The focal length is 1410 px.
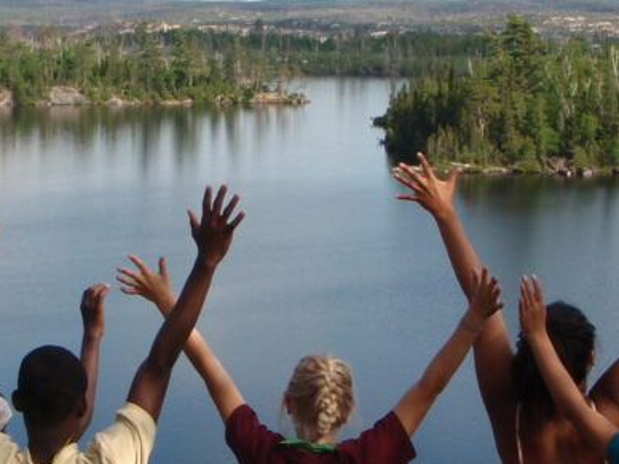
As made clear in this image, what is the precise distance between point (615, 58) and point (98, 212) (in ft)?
114

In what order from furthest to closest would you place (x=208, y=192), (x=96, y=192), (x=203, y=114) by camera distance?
(x=203, y=114)
(x=96, y=192)
(x=208, y=192)

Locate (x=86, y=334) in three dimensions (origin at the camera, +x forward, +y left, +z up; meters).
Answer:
(3.75, 0.60, -0.27)

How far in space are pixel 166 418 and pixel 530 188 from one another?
32296mm

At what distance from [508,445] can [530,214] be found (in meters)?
32.4

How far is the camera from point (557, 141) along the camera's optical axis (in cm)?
5265

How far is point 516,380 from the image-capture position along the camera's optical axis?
12.4 ft

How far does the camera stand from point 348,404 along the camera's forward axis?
141 inches

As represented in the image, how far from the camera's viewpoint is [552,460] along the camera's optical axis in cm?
382

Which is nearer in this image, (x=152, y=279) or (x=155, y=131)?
(x=152, y=279)

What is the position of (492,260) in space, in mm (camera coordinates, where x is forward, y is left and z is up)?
(26354, -3319, -529)

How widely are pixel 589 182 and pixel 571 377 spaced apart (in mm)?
44281

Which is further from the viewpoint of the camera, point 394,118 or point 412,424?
point 394,118

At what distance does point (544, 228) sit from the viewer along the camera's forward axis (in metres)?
32.4

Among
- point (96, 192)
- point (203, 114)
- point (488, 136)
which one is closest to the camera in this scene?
point (96, 192)

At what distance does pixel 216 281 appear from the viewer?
22.7 metres

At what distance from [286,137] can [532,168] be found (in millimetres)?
12680

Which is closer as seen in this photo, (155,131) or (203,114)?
(155,131)

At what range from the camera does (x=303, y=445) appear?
11.5 feet

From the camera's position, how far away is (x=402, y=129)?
57.7 m

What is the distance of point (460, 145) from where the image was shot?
171 ft

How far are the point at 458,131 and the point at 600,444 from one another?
163 feet

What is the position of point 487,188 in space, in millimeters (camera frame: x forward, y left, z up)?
(44202, -5418, 1317)
